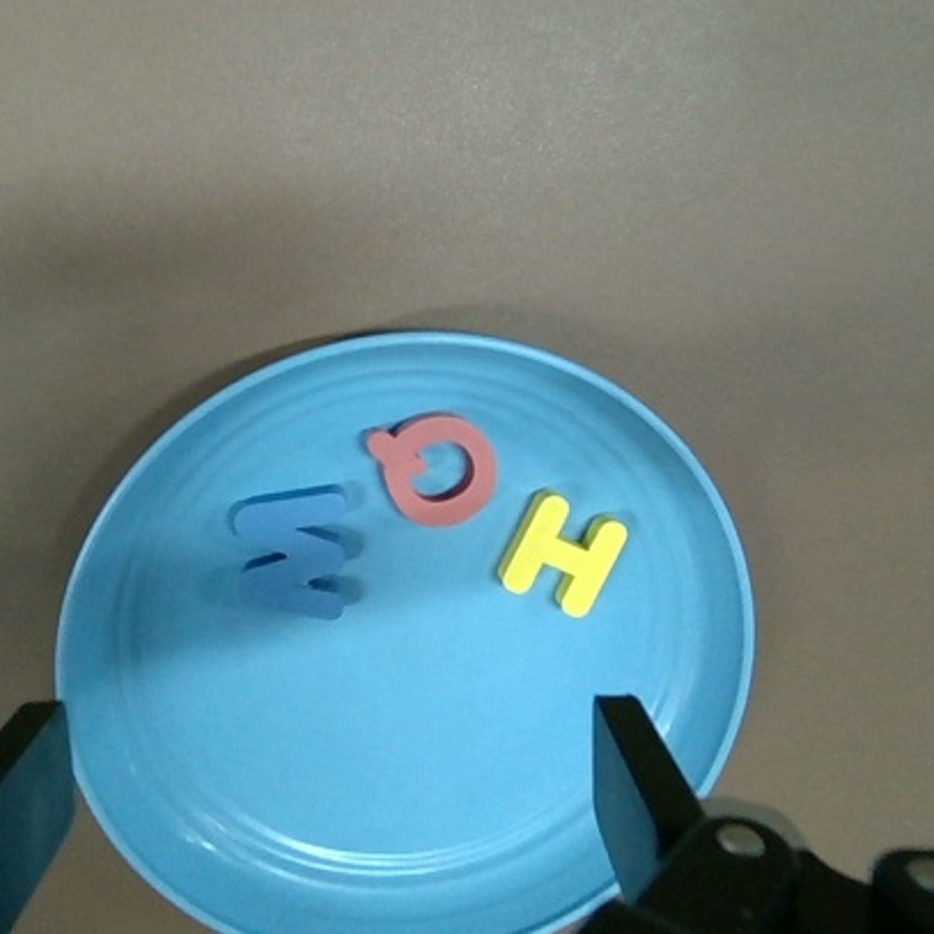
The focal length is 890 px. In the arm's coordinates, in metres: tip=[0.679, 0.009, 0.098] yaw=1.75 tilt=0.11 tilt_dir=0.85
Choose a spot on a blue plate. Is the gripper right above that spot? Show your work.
Blue plate: pixel (207, 799)
Where the gripper would land: (329, 530)
Offset right in the image ~ -0.038 m
Offset up in the image ~ -0.083 m
Image right, in the arm's axes = (cos(yaw), sin(yaw)) = (cos(1.75), sin(1.75)) = (-0.178, 0.984)
Image up, in the arm's axes = (-sin(yaw), cos(yaw)) = (-0.984, -0.178)
Move = offset right * image right + offset up * image up = -0.038 * (-0.178, 0.984) + (-0.083) * (-0.984, -0.178) = (0.088, -0.023) m
Target = tip + move = (0.679, 0.009) + (0.088, -0.023) = (0.767, -0.014) m
Distance to move = sqrt(0.088**2 + (-0.023)**2) = 0.091 m
Lined up (within 0.02 m)? 0.091 >= 0.02, so no
